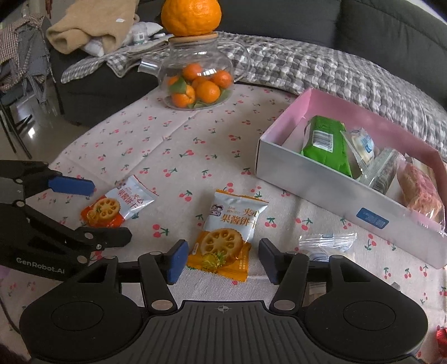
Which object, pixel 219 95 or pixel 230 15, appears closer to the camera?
pixel 219 95

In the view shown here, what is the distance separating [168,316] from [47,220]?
4.57 inches

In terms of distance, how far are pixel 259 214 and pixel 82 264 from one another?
148 mm

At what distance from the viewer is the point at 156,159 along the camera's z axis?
9.47 inches

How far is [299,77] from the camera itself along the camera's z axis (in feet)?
1.038

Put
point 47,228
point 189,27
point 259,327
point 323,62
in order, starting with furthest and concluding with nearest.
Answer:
point 323,62 > point 189,27 > point 47,228 > point 259,327

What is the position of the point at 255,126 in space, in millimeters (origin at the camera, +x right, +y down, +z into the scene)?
(45, -95, 282)

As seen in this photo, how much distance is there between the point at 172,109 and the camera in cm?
33.4

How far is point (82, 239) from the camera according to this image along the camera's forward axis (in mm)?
116

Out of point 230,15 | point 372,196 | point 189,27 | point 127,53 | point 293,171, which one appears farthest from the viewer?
point 230,15

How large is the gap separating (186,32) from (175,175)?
8.83 inches

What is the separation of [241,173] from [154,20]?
1.146m

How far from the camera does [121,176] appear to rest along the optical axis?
0.734 feet

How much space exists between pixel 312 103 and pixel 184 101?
210 mm

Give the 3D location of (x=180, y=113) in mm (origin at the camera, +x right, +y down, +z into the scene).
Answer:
(-72, -130, 318)

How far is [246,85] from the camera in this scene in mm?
367

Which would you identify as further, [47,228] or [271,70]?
[271,70]

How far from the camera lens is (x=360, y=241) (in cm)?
15.6

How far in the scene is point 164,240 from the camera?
169 millimetres

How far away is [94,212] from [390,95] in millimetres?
496

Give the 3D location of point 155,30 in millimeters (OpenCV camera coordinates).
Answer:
(-342, -814, 767)

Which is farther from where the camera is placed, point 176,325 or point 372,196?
point 372,196

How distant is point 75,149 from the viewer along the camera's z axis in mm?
270
